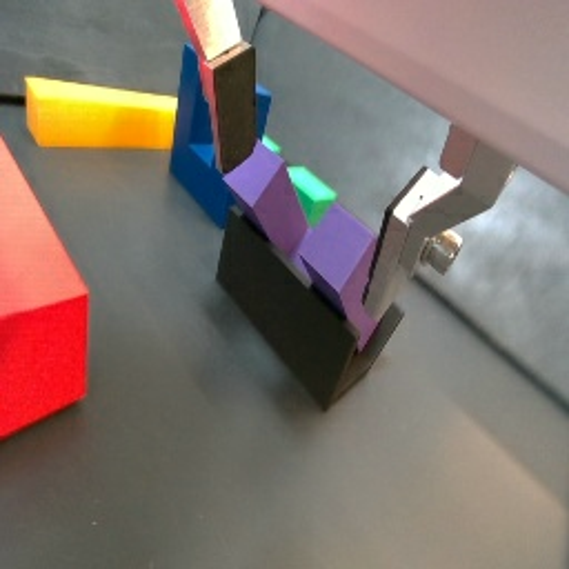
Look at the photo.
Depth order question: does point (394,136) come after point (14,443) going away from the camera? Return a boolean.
true

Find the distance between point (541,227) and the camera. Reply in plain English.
From the lens, point (541,227) is about 38.4 centimeters away.

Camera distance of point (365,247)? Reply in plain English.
From the lens, point (365,247) is about 18.3 centimeters away.

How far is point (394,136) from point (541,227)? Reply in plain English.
The direct distance between point (394,136) and point (541,227) works out to 19.2 centimeters.

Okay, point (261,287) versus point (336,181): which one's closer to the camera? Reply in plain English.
Comparing point (261,287) with point (336,181), the nearer to the camera is point (261,287).

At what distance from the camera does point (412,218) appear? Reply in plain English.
Point (412,218) is at a depth of 11.1 centimeters.

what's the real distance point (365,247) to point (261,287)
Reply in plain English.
The straight-line distance between point (365,247) and point (261,287) is 8.8 centimeters.

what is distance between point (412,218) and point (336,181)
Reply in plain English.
Measured in 3D, the distance from point (412,218) to point (336,181) is 38.2 centimeters.

